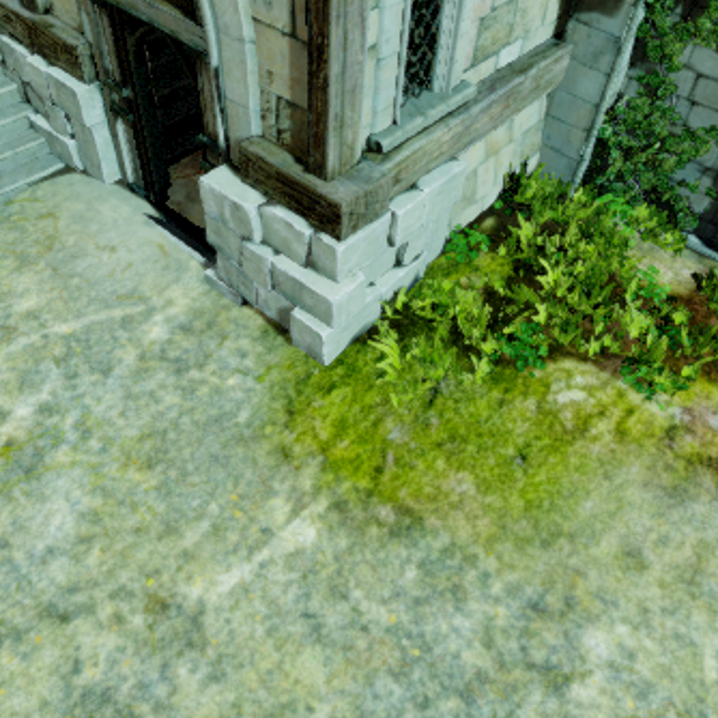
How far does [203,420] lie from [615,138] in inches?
230

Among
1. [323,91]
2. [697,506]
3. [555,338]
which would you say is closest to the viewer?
[323,91]

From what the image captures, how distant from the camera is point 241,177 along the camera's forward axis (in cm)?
622

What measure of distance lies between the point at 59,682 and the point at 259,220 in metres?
3.81

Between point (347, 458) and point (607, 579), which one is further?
point (347, 458)

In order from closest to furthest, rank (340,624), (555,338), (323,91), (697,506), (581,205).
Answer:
(323,91), (340,624), (697,506), (555,338), (581,205)

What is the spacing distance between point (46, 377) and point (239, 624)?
9.96ft

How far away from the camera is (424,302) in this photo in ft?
22.4

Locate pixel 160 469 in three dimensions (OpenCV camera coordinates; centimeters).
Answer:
(-170, 91, 614)

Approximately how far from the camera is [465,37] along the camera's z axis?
611 cm

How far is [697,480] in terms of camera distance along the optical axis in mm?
5993

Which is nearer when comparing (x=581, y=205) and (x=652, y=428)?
(x=652, y=428)

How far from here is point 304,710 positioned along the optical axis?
5.06 m

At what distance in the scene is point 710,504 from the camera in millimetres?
5890

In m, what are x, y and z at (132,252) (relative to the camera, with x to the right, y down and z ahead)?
(-2.52, -1.23, 7.71)

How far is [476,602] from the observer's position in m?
5.55

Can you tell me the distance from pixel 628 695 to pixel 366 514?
2319mm

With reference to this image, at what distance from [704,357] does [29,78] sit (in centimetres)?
806

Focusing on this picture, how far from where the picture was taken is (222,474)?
6.14 metres

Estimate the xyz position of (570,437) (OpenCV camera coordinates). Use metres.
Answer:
(1.93, 0.68, 6.28)

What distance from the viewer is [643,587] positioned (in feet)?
18.4

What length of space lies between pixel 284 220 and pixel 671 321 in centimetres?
402

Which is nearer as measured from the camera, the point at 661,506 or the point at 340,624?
the point at 340,624
